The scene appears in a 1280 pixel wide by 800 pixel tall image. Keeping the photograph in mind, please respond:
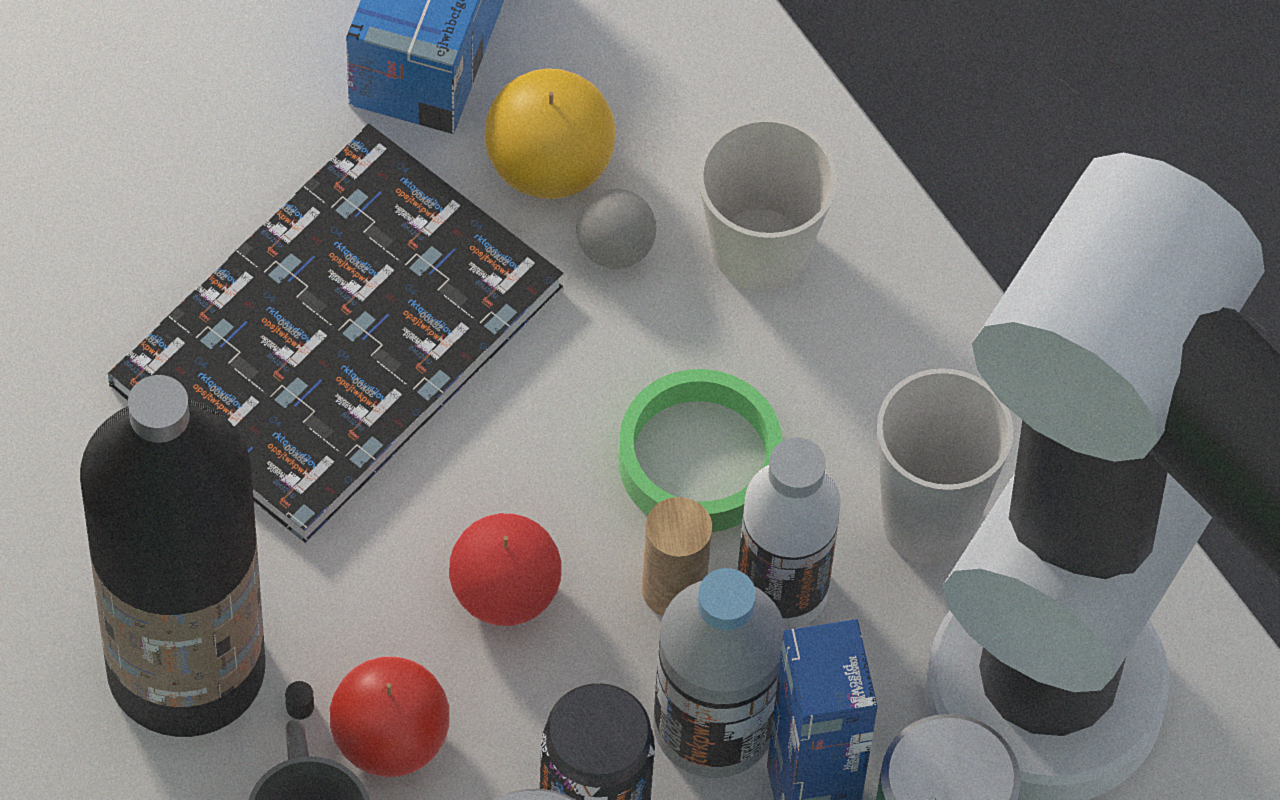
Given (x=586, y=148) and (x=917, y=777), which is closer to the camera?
(x=917, y=777)

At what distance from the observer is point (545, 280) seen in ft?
10.019

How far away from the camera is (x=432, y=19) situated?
3.062 meters

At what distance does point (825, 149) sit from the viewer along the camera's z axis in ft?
9.918

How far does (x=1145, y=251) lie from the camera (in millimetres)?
2528

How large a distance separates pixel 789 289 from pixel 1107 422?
1.802ft

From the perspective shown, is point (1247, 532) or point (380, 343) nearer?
point (1247, 532)

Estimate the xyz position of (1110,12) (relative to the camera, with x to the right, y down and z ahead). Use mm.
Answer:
(348, -286, 3950)

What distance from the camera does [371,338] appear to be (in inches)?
119.40

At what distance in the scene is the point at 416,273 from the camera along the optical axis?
305.3cm

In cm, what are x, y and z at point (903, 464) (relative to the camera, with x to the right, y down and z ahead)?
(14.7, 3.6, 298.8)

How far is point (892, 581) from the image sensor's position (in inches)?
117.69

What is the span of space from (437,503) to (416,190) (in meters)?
0.195

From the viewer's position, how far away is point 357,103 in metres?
3.118

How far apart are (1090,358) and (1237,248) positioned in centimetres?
10.1

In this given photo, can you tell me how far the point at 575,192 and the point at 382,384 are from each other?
0.164 meters

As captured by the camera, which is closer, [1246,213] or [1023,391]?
[1023,391]
